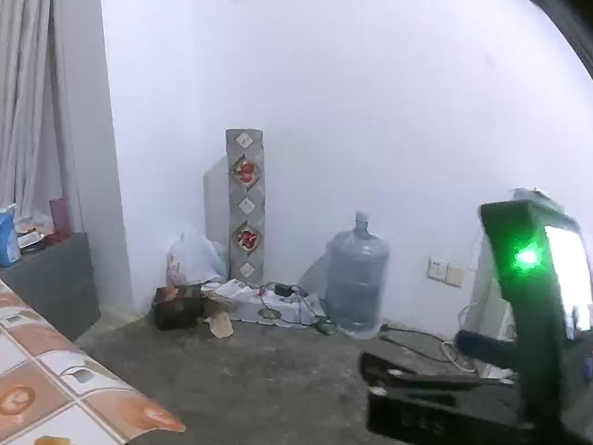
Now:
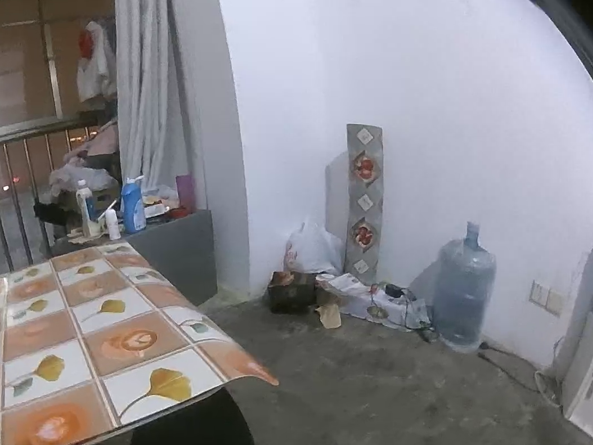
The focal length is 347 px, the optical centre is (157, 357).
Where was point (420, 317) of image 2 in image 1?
[314, 312]
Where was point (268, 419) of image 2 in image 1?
[174, 443]
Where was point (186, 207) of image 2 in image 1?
[61, 232]
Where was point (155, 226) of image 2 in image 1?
[30, 256]
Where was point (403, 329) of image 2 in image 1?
[298, 327]
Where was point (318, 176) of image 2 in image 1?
[195, 185]
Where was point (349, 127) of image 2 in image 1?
[228, 133]
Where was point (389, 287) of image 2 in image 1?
[278, 287]
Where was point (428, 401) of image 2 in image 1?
[337, 394]
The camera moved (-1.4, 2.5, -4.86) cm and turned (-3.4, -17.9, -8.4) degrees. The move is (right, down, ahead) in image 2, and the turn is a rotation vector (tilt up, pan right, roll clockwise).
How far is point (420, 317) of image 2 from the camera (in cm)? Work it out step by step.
Match in image 1: (314, 312)
Lens distortion: too large to triangulate
Estimated depth ≈ 99.2 cm
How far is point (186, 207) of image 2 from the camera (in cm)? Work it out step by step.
Match in image 1: (61, 232)
Lens distortion: too large to triangulate
Estimated depth ≈ 125.0 cm
